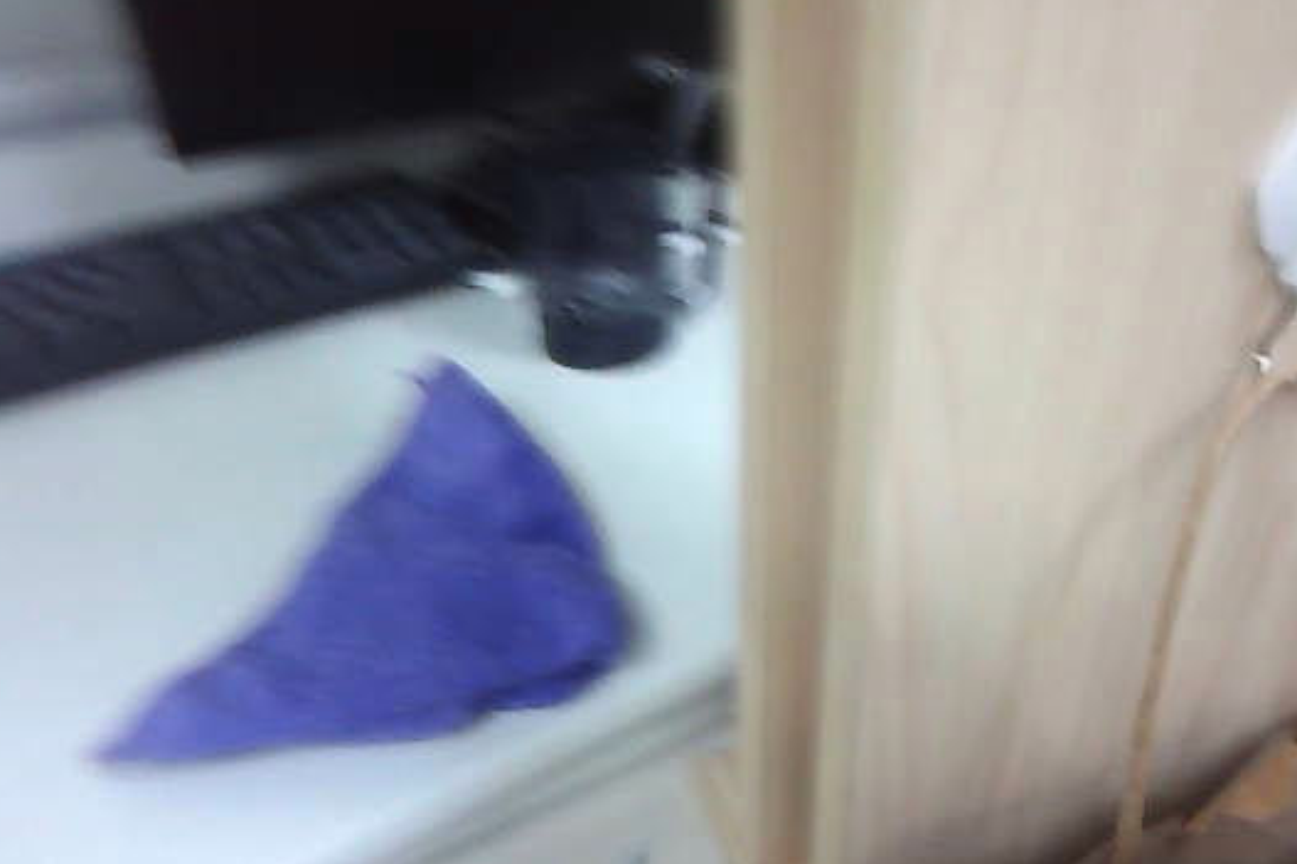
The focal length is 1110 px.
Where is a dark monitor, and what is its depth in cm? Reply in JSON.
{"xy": [296, 13], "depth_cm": 54.7}
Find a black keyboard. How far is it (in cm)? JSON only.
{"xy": [82, 311], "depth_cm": 55.3}
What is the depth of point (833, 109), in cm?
19.9
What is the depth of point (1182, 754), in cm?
30.6
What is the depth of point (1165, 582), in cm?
26.0
